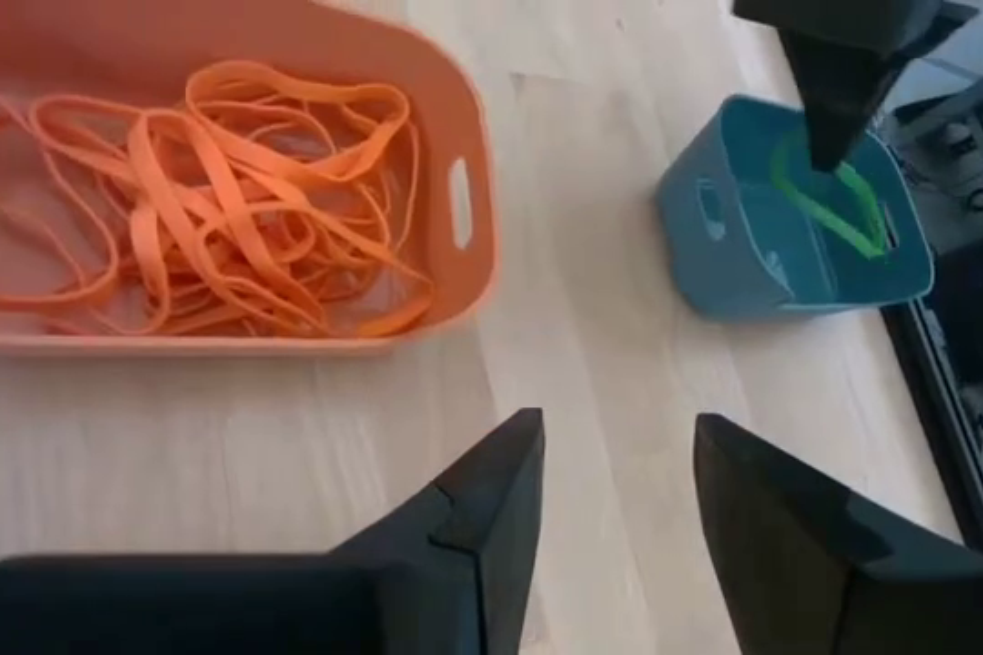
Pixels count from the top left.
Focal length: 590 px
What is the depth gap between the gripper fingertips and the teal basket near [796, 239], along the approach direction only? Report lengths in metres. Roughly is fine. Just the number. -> 0.27
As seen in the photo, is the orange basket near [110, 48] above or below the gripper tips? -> Above
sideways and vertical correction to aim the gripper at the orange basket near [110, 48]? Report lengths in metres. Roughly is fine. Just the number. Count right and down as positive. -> [-0.14, -0.07]
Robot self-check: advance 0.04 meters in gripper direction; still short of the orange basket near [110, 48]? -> Yes
